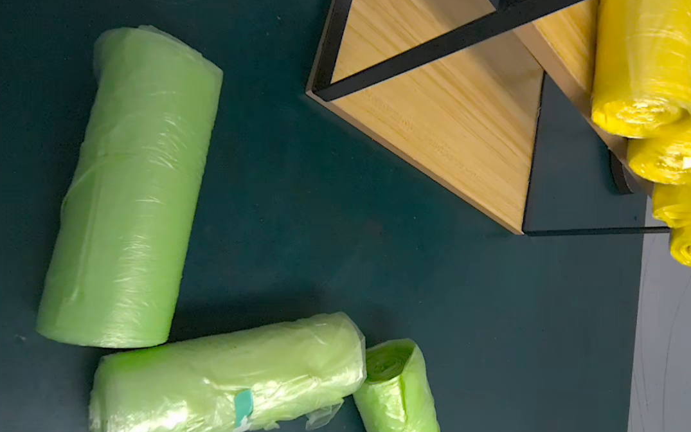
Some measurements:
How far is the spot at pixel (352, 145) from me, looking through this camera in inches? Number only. 13.5
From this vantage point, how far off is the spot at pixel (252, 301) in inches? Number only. 11.4
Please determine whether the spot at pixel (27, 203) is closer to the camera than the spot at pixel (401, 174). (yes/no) Yes
